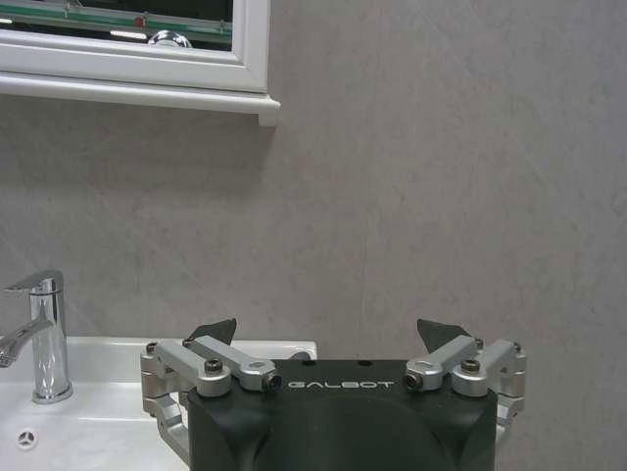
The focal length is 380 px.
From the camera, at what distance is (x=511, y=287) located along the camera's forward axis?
0.68 meters

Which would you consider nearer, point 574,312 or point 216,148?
point 216,148

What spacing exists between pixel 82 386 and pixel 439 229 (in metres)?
0.64

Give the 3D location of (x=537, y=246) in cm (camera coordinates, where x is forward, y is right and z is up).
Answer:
(67.4, 40.6, -1.8)

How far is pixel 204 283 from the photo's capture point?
639mm

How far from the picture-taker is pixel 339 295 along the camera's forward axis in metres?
0.66

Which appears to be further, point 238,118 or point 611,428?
point 611,428

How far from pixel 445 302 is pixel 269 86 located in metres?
0.47

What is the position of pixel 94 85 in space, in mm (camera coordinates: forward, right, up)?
(465, -263, 185)

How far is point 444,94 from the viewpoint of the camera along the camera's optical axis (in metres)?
0.62

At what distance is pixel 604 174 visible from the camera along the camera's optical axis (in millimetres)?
657

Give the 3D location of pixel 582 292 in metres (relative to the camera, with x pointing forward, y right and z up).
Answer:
(0.692, 0.501, -0.103)

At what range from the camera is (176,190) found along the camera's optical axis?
611 millimetres

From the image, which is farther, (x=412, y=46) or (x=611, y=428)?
(x=611, y=428)

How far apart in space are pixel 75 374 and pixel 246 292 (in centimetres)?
29.6

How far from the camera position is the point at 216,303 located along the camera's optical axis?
2.121 feet

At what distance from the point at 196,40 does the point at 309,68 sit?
17.1 cm

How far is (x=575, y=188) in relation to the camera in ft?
2.16

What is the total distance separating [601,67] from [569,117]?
9.1 centimetres

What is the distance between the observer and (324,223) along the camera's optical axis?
25.23 inches

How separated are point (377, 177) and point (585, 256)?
0.41 metres
